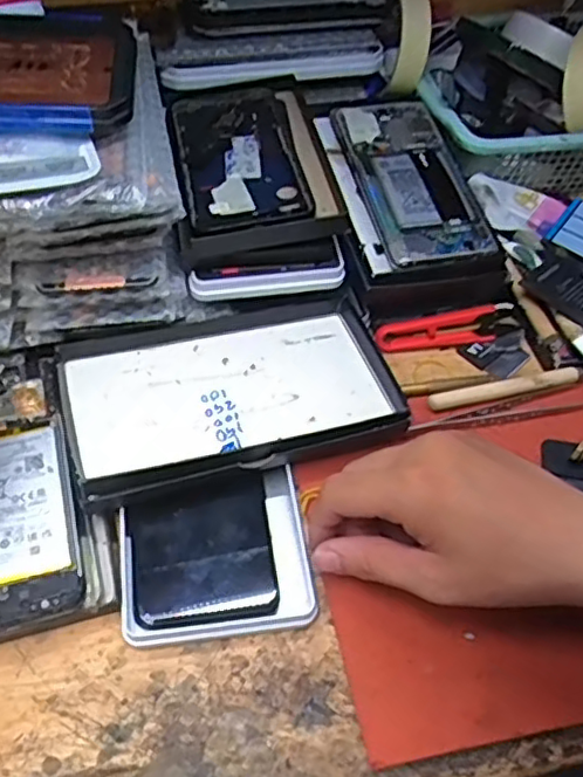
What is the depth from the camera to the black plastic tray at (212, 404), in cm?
44.0
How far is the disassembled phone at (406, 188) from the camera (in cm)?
51.9
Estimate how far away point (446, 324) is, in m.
0.488
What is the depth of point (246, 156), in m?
0.481
